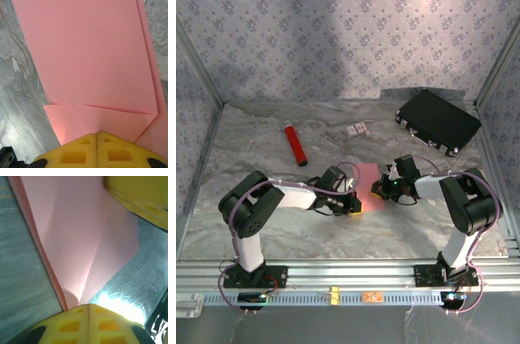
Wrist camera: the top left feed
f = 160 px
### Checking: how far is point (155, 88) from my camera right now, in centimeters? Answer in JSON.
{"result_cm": 5.7}

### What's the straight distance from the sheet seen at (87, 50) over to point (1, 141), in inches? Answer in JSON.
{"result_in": 26.4}

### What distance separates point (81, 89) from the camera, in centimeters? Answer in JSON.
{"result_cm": 9.5}

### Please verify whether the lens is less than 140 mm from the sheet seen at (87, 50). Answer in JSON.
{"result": true}

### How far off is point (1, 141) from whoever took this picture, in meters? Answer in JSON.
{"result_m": 0.630}

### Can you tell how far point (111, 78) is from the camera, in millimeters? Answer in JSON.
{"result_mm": 73}

